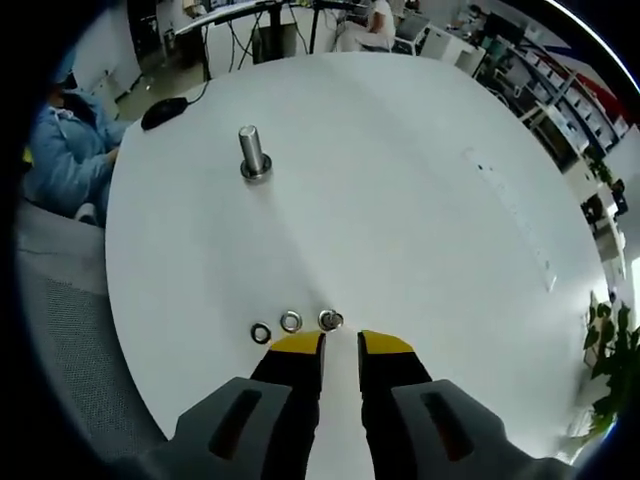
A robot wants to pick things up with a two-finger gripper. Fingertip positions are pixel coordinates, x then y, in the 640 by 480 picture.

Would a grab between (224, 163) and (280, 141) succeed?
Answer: Yes

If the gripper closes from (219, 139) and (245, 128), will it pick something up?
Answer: No

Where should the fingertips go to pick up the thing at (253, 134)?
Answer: [[226, 164], [279, 143]]

